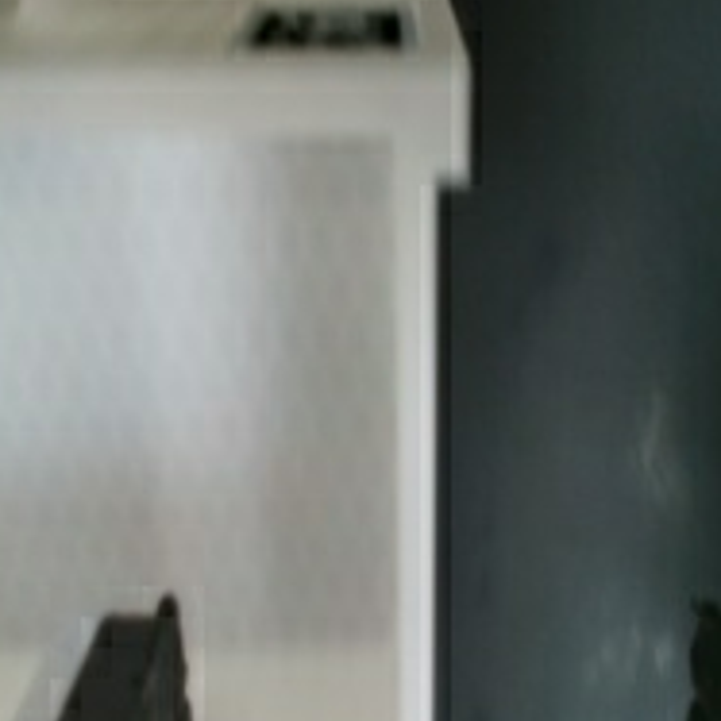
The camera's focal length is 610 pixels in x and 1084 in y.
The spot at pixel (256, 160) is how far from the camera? approx. 11.7 centimetres
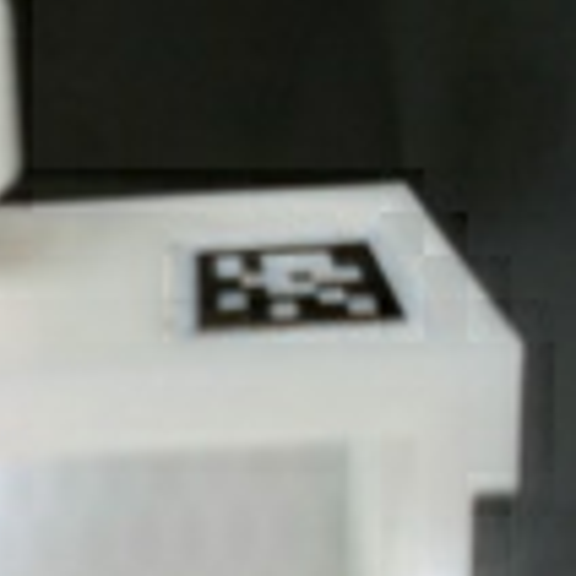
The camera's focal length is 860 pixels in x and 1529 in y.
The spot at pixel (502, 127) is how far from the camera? approx. 11.7 centimetres
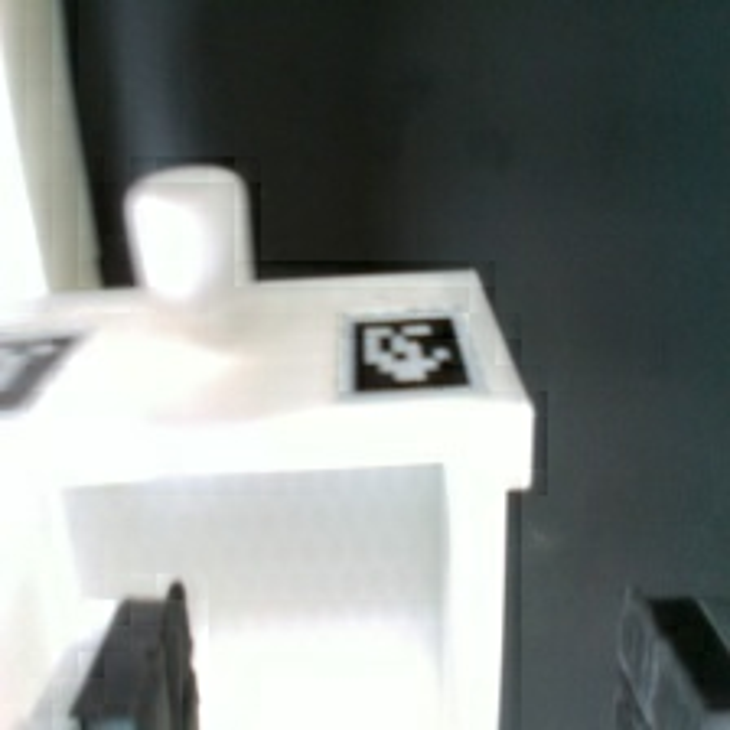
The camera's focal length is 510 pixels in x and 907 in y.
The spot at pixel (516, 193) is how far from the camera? approx. 16.4 centimetres
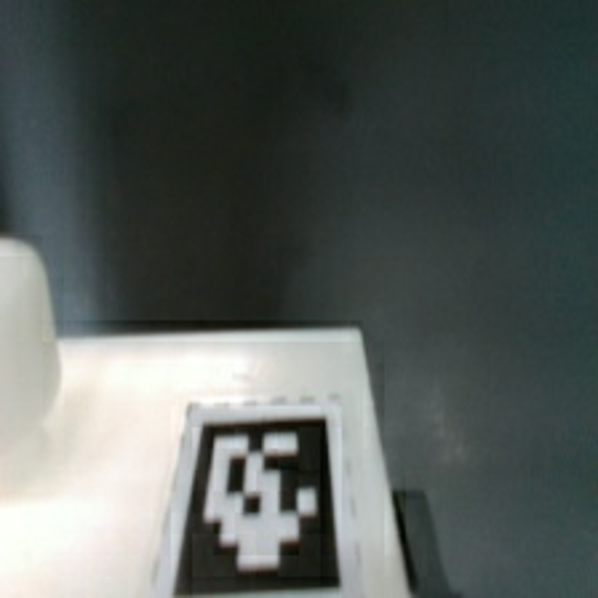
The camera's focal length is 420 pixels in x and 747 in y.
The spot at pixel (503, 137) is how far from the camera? approx. 13.0 centimetres
